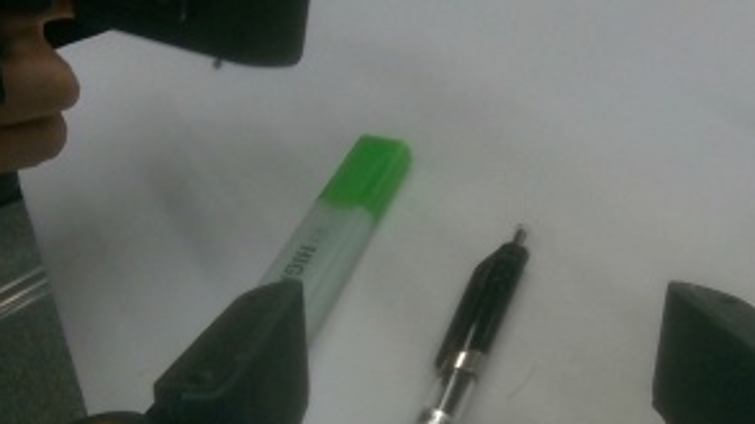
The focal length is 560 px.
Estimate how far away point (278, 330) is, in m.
0.082
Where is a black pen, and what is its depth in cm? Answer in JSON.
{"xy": [486, 299], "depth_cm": 17.9}
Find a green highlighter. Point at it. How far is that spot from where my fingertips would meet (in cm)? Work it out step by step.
Where the fingertips would meet: at (474, 310), depth ≈ 11.2 cm
Green highlighter: at (324, 247), depth ≈ 19.3 cm
Forward = object depth − fingertip depth = 19.3 − 11.2 = 8.1 cm
Right of the fingertips ≈ -4.5 cm
Down from the fingertips ≈ -1.7 cm
Total distance = √(forward² + right² + down²) = √(8.1² + (-4.5)² + (-1.7)²) = 9.4 cm
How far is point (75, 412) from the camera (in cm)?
94.8
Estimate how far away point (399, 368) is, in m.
0.175
